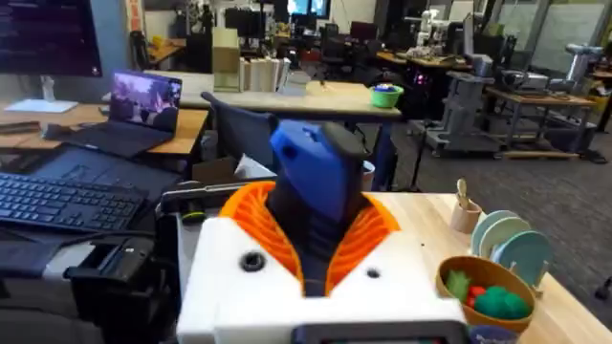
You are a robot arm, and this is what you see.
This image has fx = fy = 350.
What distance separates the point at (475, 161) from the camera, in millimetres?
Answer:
3953
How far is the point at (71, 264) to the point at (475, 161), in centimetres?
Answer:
418.5
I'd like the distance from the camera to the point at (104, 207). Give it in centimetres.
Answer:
73.8
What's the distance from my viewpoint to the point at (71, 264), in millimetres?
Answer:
334
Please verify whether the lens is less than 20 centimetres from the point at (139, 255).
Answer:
No.
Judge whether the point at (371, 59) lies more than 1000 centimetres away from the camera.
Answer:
No.
